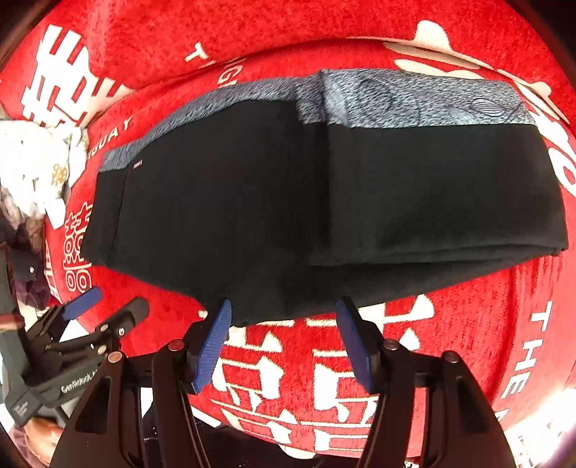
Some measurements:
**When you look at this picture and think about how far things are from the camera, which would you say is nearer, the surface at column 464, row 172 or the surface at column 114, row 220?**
the surface at column 464, row 172

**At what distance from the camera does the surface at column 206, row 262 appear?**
170 mm

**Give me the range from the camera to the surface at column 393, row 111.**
118 mm

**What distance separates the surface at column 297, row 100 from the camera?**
143 mm

